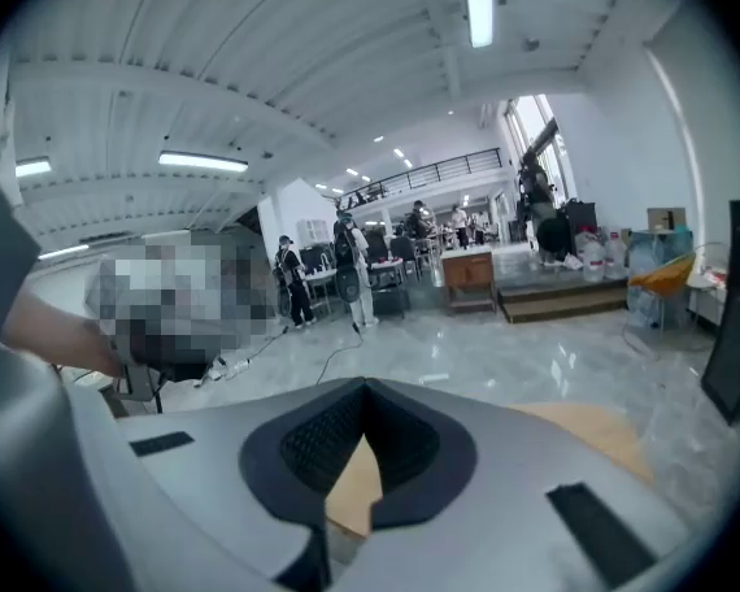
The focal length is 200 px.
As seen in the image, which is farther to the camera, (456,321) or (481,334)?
(456,321)

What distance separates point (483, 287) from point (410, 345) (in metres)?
1.31

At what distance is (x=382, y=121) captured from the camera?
2.13m

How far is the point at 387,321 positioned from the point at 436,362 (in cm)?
122.8

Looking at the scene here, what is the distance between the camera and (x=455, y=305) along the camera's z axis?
2.46 meters

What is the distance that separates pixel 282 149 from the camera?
2.33 metres

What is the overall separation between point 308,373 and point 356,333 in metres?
0.91

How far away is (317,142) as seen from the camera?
2.19 meters

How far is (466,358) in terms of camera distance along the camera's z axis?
61.98 inches

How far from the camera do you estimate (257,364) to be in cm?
215.3

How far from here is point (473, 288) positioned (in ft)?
8.13

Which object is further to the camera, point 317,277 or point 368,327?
point 317,277

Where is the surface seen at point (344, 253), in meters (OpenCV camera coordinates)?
(-0.333, -0.554, 2.492)

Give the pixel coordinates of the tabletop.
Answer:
(596,432)

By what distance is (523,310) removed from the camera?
1.84m

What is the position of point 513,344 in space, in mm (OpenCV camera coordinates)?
(1292, 463, 1538)

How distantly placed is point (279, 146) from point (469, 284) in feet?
10.84
